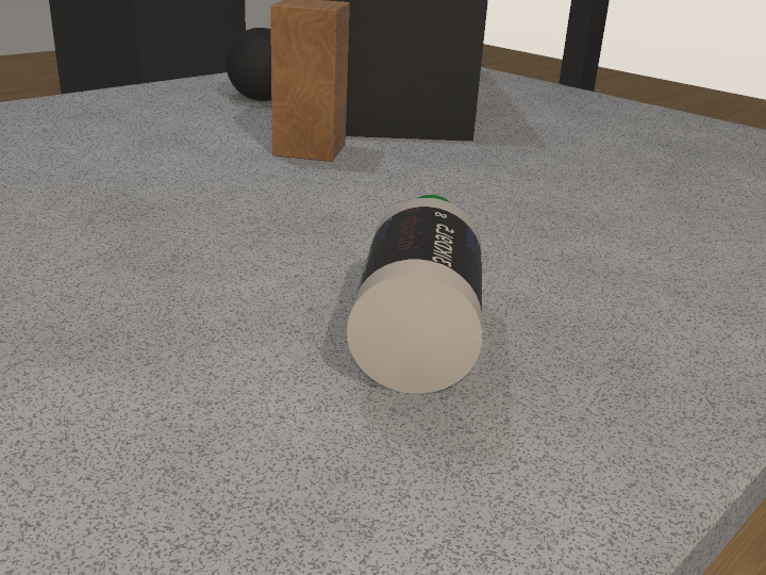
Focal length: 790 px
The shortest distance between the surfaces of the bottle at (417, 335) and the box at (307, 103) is 185 millimetres.
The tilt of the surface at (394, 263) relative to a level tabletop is 24 degrees.
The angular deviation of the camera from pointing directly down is 64 degrees.
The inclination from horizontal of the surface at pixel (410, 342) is 90 degrees.
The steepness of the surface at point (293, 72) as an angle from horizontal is 90 degrees.
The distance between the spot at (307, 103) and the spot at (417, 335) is 317 millimetres.
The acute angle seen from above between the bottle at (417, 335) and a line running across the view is 84 degrees.
